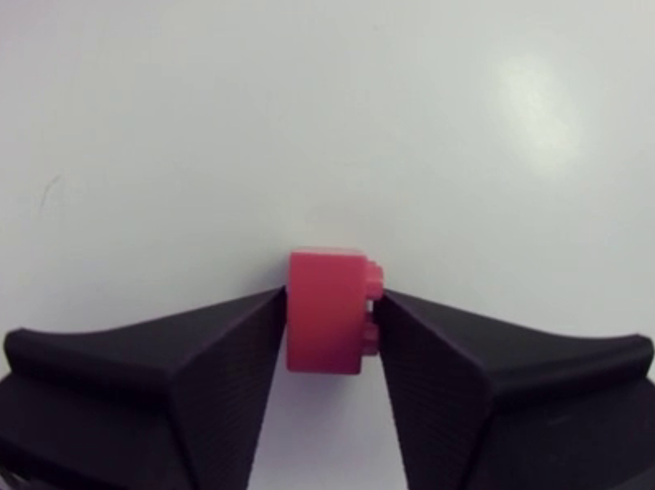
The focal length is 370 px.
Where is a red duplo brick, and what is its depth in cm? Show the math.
Position in the image: (323, 319)
Opposite edges: (287, 311), (372, 314)
Apparent span = √((372 - 287)² + (314 - 311)²) = 85 px
Actual span ≈ 2.3 cm
Distance from the camera = focal length × actual span / apparent span = 370 × 2.3 / 85 = 10.0 cm
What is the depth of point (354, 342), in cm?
9.4
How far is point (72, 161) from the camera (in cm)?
12.8
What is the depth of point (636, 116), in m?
0.12
